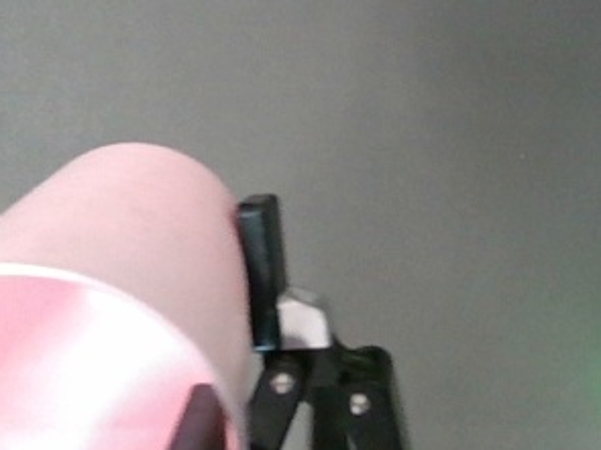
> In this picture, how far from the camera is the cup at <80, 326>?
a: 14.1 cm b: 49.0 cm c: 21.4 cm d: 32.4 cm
c: 21.4 cm
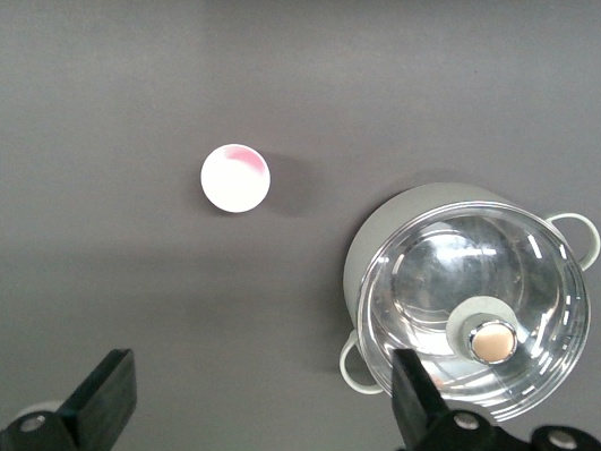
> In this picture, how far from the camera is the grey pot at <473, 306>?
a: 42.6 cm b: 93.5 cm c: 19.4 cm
a: 42.6 cm
